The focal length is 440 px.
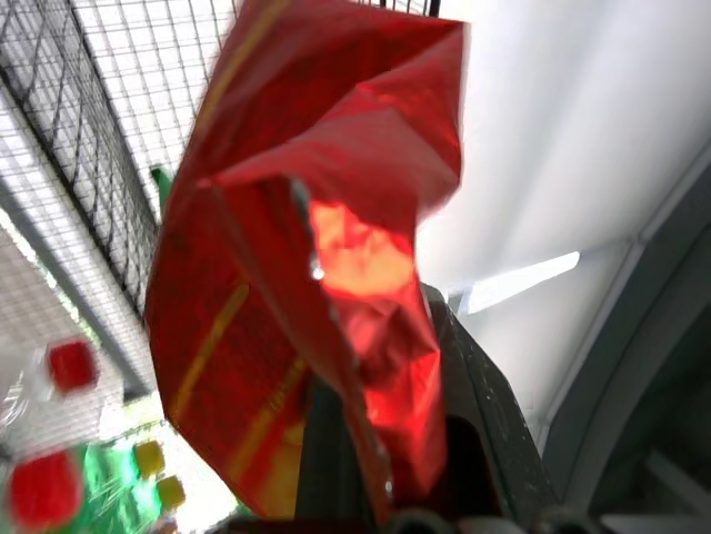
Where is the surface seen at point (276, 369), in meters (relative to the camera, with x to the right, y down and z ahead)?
(-0.018, 0.023, 0.101)

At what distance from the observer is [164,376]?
0.396 feet

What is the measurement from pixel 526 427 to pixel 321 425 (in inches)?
1.24

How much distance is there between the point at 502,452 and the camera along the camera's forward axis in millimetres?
63

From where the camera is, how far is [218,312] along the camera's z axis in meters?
0.111

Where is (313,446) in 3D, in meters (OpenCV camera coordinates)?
(-0.006, 0.027, 0.066)

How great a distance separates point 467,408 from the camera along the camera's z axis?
0.065 m

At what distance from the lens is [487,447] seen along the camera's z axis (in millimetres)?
62

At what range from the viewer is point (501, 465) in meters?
0.062

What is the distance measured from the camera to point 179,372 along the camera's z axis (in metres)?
0.118

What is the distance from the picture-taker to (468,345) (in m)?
0.077

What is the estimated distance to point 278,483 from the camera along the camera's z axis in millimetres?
105

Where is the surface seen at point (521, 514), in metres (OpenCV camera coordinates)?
(0.023, 0.034, 0.060)
